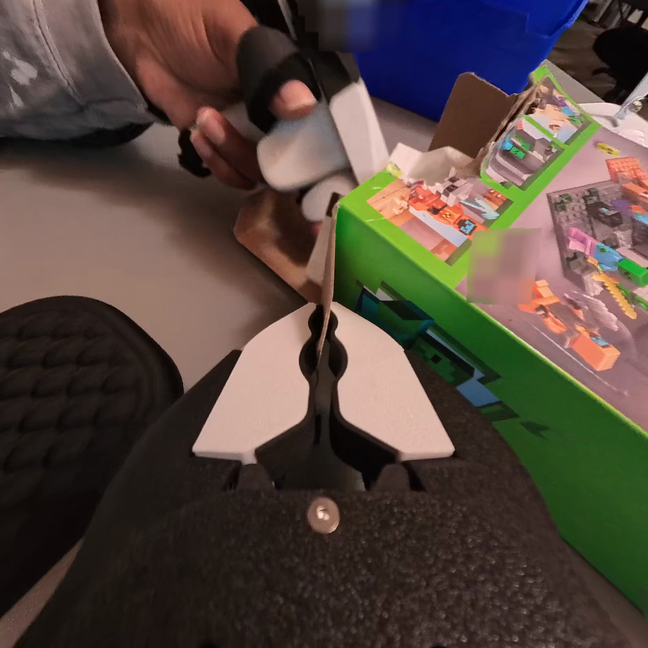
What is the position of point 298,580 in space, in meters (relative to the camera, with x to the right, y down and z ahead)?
(-0.004, 0.040, 0.042)

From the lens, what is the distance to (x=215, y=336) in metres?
0.18

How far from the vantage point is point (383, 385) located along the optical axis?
82 mm

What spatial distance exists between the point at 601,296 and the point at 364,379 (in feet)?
0.31

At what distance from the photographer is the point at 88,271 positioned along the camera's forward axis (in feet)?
0.63

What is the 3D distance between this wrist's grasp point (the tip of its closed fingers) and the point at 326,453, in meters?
0.08

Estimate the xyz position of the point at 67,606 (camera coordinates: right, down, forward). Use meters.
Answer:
(-0.040, 0.044, 0.042)

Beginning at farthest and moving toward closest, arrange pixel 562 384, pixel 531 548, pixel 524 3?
pixel 524 3 → pixel 562 384 → pixel 531 548

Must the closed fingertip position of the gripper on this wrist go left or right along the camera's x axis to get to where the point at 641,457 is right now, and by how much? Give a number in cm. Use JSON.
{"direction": "right", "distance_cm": 9.4}

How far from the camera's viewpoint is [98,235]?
208 millimetres

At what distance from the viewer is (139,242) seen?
0.21 metres

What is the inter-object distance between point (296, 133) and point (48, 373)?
0.17 m

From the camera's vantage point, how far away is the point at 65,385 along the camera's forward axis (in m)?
0.14

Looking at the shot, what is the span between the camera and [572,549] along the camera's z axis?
140 mm

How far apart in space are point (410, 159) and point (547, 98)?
0.331 ft

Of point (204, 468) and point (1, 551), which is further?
point (1, 551)

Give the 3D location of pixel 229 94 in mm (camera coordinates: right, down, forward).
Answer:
(-55, -132, 157)

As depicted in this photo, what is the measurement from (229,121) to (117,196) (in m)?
0.14

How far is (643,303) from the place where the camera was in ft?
0.33

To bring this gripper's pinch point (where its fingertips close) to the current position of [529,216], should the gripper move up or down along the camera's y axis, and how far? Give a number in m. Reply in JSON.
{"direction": "up", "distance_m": 0.036}

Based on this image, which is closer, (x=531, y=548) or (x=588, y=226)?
(x=531, y=548)

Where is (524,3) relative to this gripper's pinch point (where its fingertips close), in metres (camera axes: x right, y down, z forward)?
(0.173, -0.267, 0.090)

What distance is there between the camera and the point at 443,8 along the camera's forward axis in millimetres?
260

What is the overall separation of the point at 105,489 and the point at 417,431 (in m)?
0.14

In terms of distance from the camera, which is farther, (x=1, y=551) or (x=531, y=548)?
(x=1, y=551)

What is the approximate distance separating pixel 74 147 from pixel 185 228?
15.2 centimetres

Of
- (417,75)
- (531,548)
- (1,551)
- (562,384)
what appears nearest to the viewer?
(531,548)
